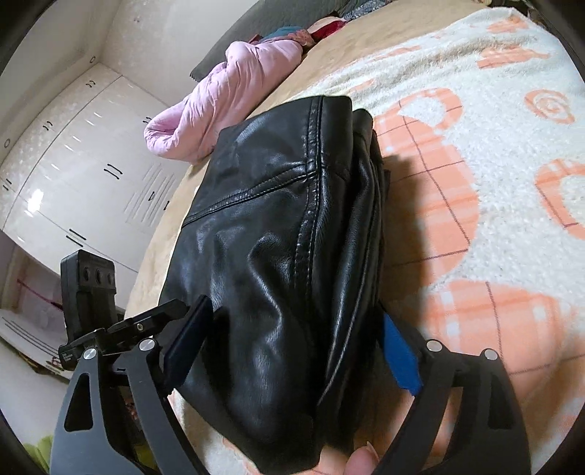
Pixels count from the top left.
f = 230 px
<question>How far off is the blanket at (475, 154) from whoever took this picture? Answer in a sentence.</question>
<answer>In camera coordinates, the blanket at (475, 154) has a depth of 13.3 cm.</answer>
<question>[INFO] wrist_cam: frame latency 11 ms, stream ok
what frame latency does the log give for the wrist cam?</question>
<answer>11 ms</answer>
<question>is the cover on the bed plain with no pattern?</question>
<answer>No, it's patterned with swirls</answer>
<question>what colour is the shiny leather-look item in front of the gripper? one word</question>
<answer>Black</answer>
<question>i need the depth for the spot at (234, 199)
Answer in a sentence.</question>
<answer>The depth of the spot at (234, 199) is 16.3 cm.</answer>
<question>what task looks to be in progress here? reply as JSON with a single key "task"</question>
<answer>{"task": "handling or folding a garment on a bed"}</answer>
